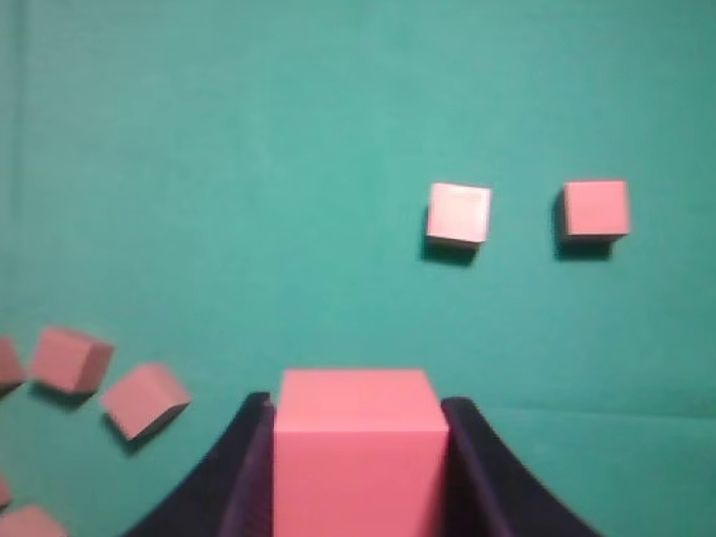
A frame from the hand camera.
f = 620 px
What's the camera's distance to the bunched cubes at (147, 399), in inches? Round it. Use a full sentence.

The range from the camera to the bunched cubes at (147, 399) is 14 inches.

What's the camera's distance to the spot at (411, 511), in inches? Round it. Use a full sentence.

The range from the camera to the spot at (411, 511) is 4 inches.

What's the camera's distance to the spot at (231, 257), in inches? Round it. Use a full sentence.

The range from the camera to the spot at (231, 257) is 15 inches.

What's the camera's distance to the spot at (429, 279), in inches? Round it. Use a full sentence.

The range from the camera to the spot at (429, 279) is 15 inches.

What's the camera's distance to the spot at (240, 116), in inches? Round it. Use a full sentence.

The range from the camera to the spot at (240, 116) is 16 inches.

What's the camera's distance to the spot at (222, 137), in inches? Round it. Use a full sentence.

The range from the camera to the spot at (222, 137) is 16 inches.

